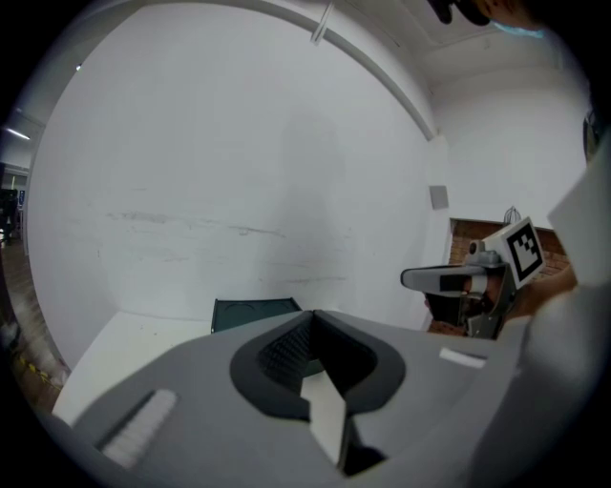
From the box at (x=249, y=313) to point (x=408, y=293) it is 44.8 inches.
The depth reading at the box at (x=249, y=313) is 13.6 inches.
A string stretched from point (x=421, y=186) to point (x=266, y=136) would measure 42.1 inches.
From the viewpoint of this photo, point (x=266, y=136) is 13.6 inches away.
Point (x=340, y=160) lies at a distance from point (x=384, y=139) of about 14.5 inches.
